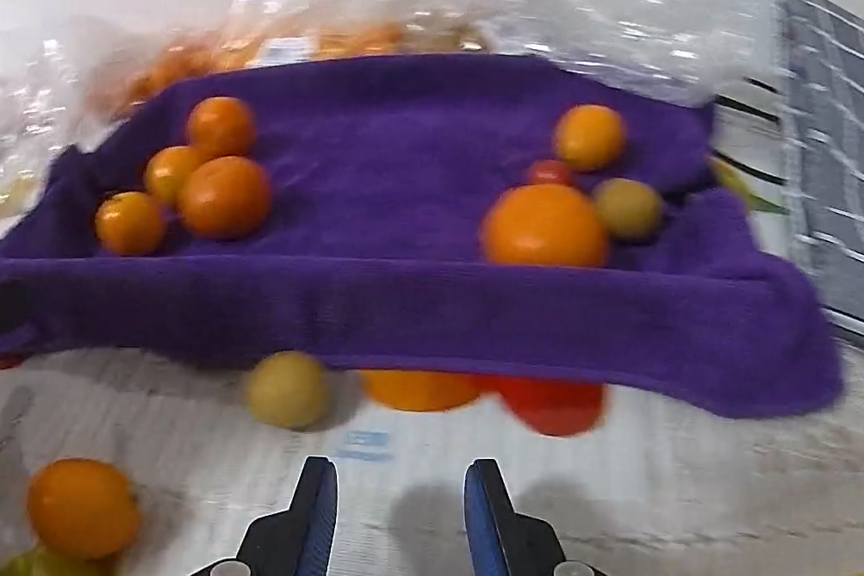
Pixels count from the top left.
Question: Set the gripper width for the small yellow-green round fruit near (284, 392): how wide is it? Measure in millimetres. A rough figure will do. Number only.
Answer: 26

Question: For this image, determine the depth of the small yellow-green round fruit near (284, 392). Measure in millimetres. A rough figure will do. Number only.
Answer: 157

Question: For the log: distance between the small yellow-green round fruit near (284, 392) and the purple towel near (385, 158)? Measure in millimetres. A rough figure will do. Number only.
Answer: 162

